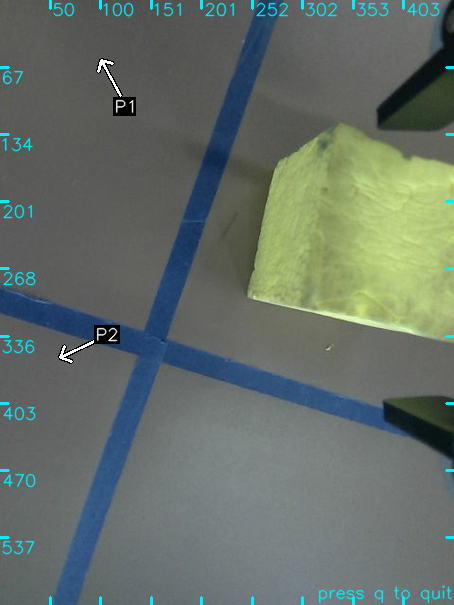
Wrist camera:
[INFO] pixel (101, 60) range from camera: 167 mm
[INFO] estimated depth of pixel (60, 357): 169 mm
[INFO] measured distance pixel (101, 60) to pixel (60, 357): 115 mm
